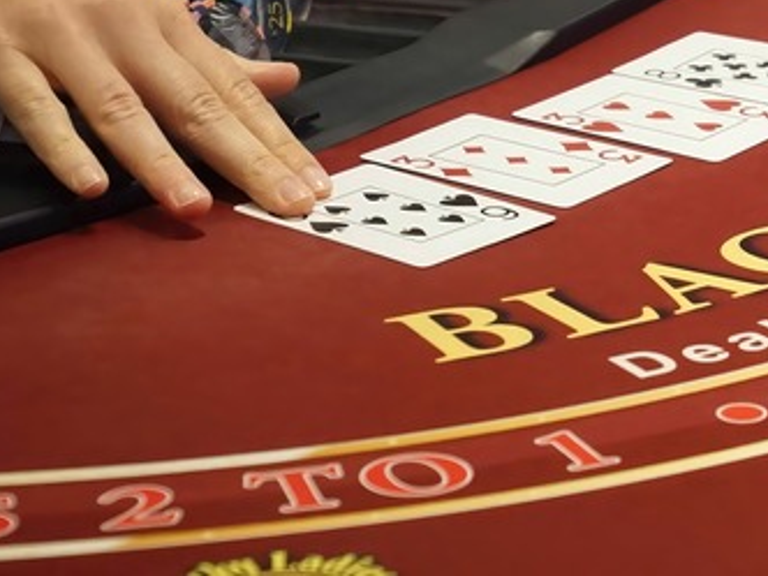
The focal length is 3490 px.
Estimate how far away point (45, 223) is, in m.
0.973
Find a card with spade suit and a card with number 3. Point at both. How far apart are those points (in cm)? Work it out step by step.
Card with spade suit: at (408, 216), depth ≈ 97.8 cm
Card with number 3: at (519, 160), depth ≈ 101.3 cm
Gap across the image ≈ 3.2 cm
Depth gap = 101.3 − 97.8 = 3.5 cm
Distance = √(gap across the image² + depth gap²) = √(3.2² + 3.5²) = 4.7 cm
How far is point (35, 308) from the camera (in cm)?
93.2
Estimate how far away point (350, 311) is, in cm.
92.6
